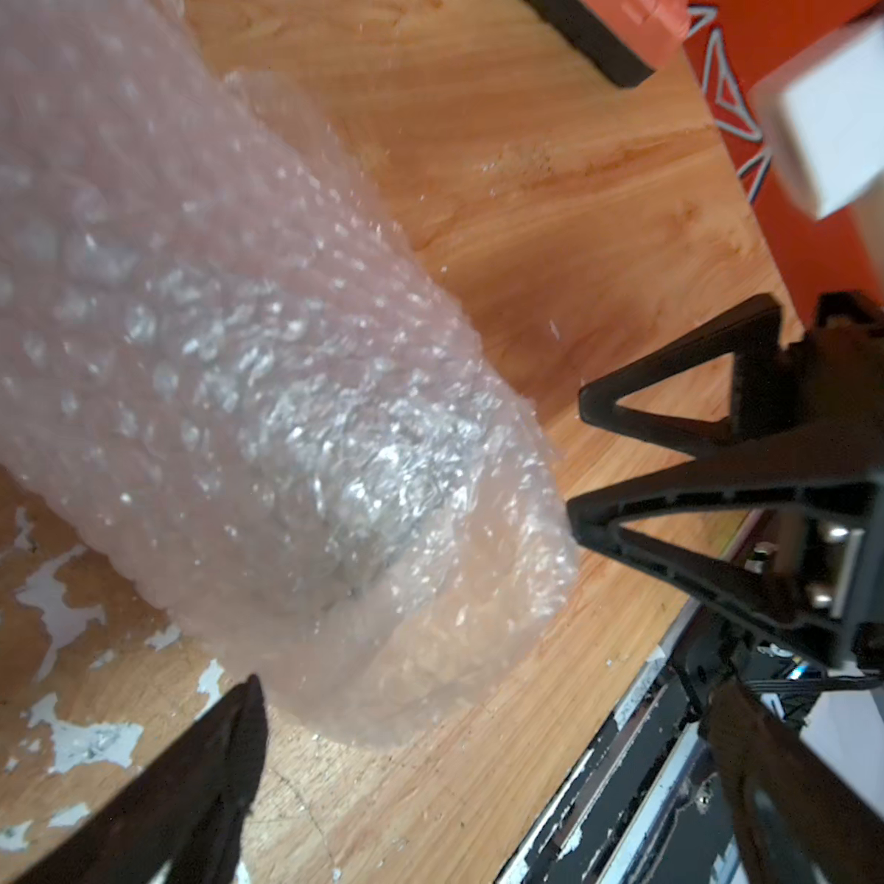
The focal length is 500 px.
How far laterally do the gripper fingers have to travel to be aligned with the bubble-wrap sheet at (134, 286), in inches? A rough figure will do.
3 inches left

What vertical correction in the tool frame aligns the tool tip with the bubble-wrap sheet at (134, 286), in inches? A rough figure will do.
3 inches up

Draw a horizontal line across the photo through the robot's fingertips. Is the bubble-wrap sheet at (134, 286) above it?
yes

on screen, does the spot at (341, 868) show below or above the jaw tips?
below

